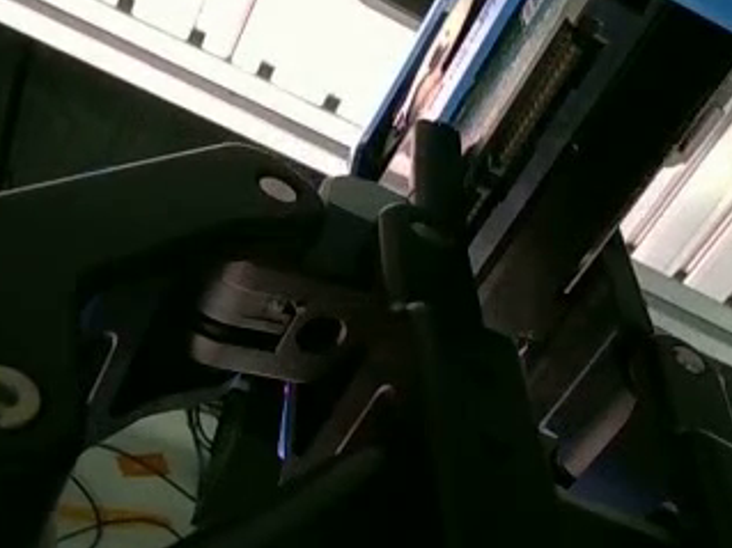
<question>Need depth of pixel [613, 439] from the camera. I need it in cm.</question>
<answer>11.9 cm.</answer>
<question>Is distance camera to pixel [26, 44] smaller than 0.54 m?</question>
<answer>No.</answer>
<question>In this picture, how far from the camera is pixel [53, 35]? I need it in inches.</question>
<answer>19.8 in.</answer>
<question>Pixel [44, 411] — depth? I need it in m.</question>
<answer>0.073 m.</answer>
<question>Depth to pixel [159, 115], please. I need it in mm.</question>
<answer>1383 mm.</answer>
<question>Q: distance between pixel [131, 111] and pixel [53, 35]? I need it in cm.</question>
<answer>90.5 cm.</answer>
